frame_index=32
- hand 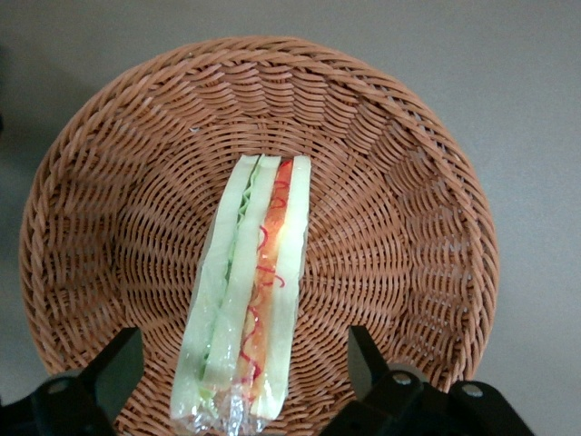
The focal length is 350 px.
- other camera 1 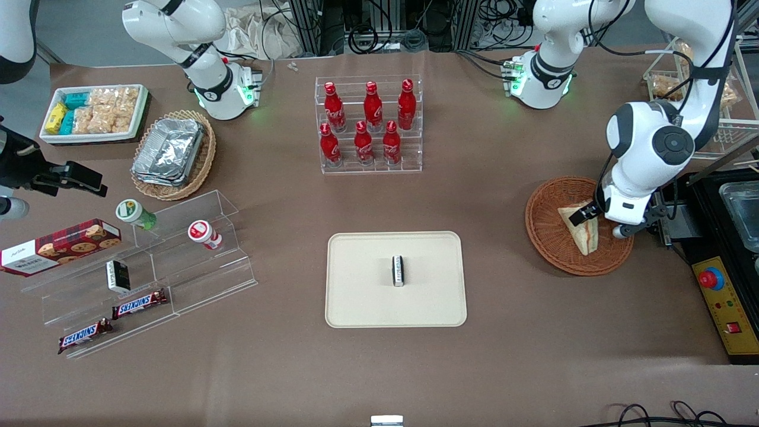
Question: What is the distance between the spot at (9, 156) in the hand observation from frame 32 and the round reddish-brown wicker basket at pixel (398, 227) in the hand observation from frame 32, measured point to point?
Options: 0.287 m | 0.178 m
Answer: 0.287 m

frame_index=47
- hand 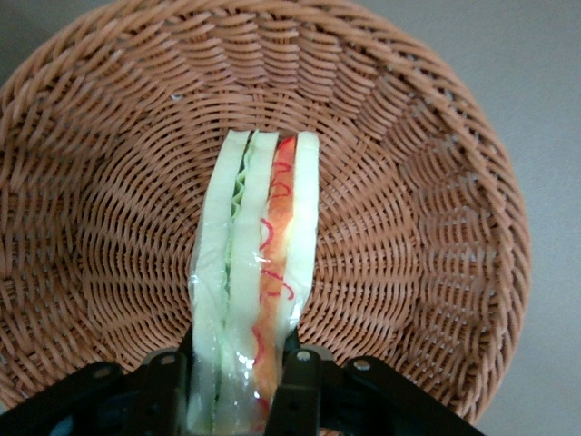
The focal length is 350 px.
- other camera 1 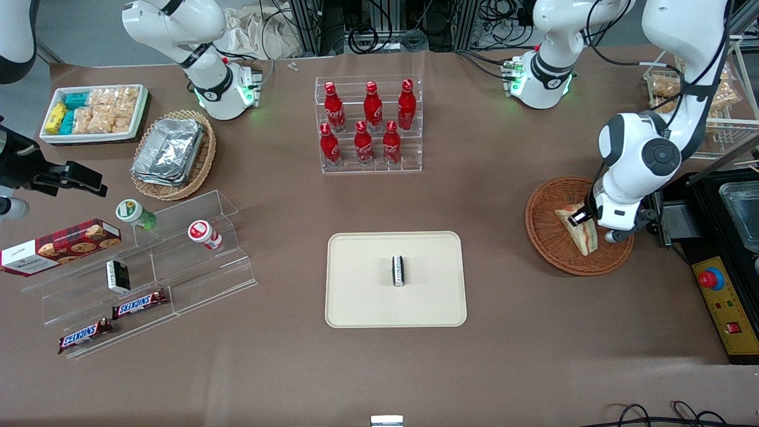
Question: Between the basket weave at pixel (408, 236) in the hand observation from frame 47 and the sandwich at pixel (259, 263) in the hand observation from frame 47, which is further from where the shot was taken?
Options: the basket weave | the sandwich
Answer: the basket weave

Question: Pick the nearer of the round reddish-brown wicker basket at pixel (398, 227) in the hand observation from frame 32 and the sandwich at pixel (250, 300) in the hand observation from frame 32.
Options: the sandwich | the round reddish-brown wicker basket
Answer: the sandwich

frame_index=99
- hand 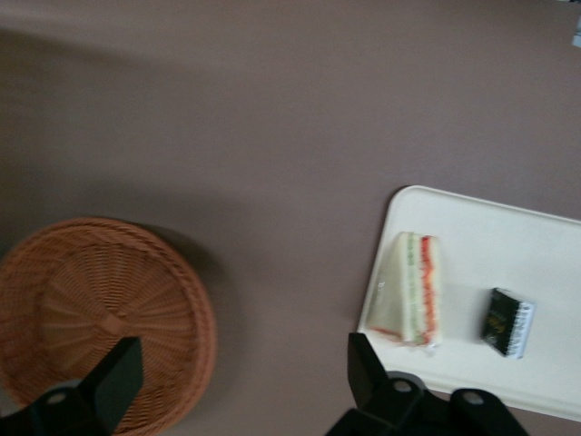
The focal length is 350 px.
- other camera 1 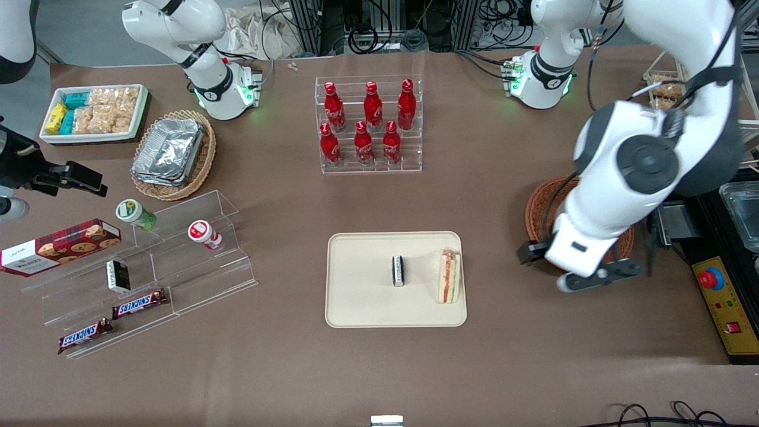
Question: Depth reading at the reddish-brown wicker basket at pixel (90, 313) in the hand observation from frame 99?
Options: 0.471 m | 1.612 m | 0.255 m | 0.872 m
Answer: 0.471 m

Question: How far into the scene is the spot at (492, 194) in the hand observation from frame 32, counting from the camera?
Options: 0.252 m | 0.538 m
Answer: 0.252 m

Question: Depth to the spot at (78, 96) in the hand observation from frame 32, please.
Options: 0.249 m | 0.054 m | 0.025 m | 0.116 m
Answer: 0.249 m

